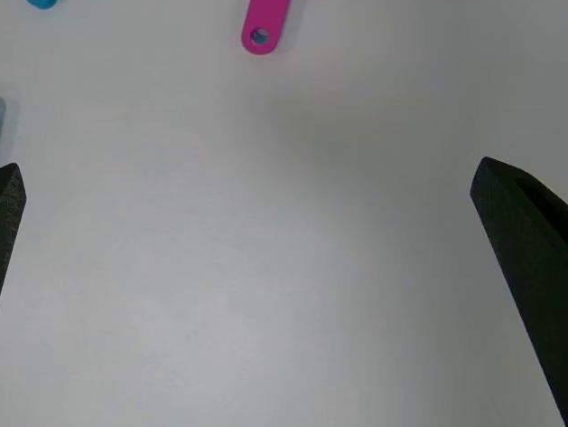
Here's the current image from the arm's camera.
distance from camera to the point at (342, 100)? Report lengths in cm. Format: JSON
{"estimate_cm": 31.8}

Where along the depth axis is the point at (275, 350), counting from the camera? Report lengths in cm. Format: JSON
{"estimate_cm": 32.1}

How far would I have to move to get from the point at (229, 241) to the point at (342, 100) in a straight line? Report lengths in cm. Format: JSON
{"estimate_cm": 9.6}

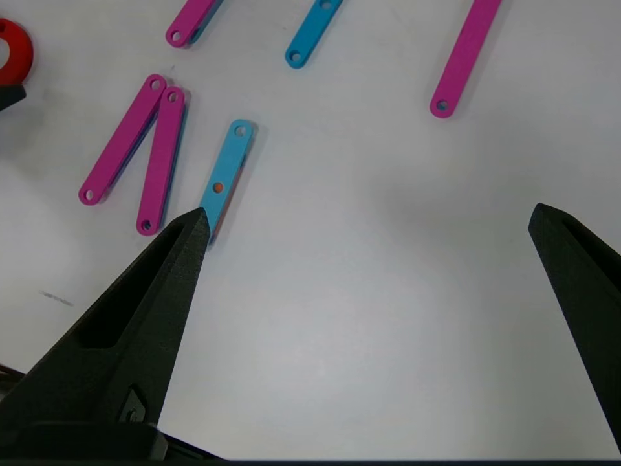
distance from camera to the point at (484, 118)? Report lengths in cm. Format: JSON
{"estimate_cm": 32.6}

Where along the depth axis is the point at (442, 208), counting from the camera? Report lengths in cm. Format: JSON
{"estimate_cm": 32.7}

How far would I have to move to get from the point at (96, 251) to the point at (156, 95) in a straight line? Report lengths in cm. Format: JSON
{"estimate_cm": 14.7}

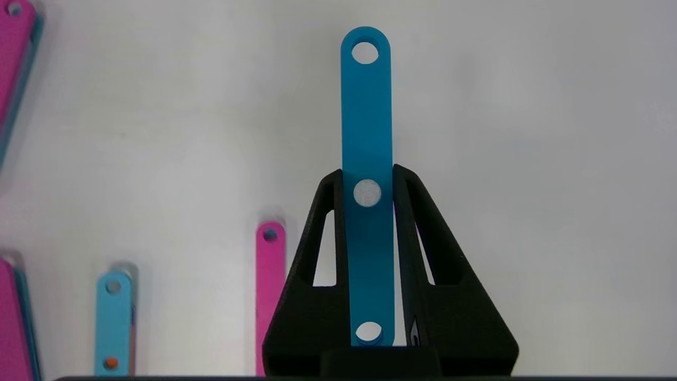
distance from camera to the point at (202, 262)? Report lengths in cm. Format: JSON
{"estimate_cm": 23.4}

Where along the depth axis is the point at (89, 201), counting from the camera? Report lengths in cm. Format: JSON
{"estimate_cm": 22.3}

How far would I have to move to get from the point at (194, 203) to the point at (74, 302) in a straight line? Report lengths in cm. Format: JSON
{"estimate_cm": 9.9}

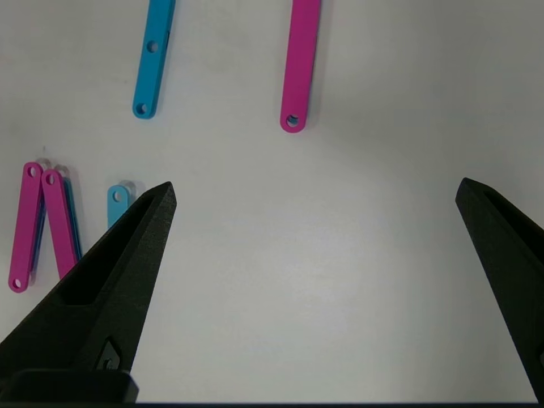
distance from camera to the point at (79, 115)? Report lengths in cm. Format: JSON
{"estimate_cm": 33.5}

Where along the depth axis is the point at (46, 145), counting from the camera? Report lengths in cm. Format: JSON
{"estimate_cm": 34.8}

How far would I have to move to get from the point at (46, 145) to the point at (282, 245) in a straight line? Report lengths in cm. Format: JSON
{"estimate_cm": 23.8}

